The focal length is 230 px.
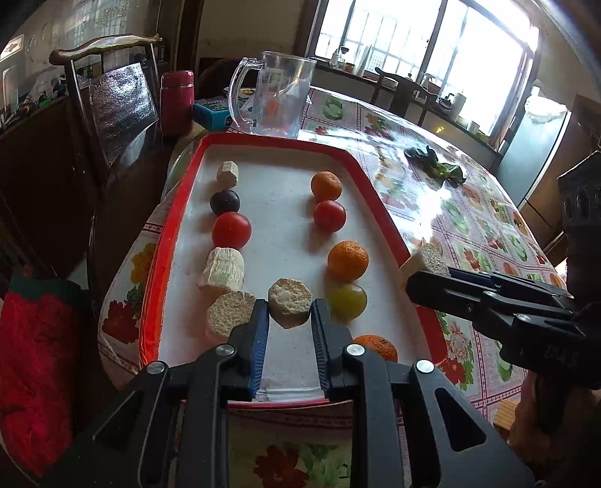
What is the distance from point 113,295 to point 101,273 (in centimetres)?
6.0

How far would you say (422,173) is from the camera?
0.413m

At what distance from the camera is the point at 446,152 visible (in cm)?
51.0

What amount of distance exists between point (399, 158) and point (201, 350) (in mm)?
481

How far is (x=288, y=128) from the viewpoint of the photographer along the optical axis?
12.61 inches

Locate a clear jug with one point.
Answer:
(274, 94)

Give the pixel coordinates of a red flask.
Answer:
(177, 101)

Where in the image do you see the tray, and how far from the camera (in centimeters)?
(379, 210), 23.8 centimeters

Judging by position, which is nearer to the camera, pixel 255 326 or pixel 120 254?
pixel 255 326

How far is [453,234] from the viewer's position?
0.295 m

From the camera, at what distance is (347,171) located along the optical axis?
308 millimetres

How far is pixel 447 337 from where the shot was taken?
0.567ft

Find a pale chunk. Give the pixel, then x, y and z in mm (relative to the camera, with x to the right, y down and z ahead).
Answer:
(290,302), at (1, 29, 114)

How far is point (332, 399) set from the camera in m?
0.066

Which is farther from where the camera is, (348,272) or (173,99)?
(173,99)

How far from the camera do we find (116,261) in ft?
0.620

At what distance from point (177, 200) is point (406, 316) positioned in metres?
0.221

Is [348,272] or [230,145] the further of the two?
[230,145]

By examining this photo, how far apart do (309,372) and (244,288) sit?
3.05 inches

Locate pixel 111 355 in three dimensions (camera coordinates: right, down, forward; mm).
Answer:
(-134, 83, 122)

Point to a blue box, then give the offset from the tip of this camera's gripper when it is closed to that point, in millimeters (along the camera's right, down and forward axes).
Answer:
[210, 111], offset (-131, -262, 196)

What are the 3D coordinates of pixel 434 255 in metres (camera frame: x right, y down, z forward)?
(0.086, 0.006, 0.118)
